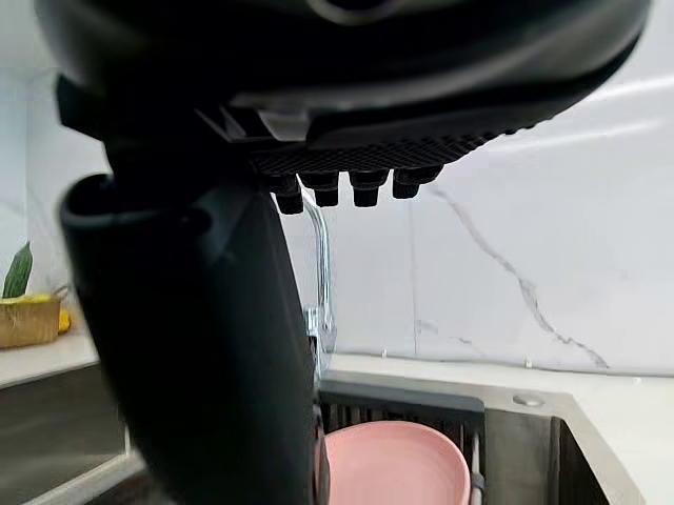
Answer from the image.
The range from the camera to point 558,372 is 45.9 centimetres.
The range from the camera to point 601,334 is 43.9 centimetres.
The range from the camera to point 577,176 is 45.4 centimetres.
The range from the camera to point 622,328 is 43.1 centimetres.
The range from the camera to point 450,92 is 4.9 centimetres.
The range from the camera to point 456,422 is 33.8 centimetres.
